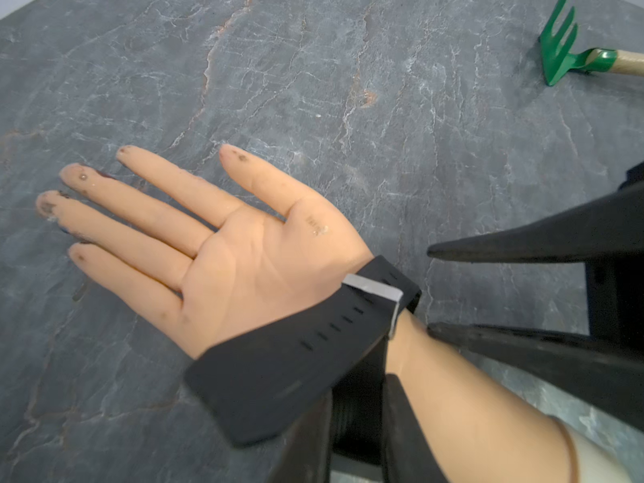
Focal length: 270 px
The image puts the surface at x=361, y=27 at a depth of 258 millimeters.
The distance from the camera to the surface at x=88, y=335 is 159 millimeters.
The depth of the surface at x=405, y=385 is 100 millimeters.
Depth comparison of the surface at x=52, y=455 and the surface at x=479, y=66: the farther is the surface at x=479, y=66.
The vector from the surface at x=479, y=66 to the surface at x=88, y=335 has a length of 348 millimeters.
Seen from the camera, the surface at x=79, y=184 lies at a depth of 150 millimeters.
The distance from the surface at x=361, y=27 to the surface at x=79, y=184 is 256 millimeters.
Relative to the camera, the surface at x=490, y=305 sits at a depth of 160 millimeters.
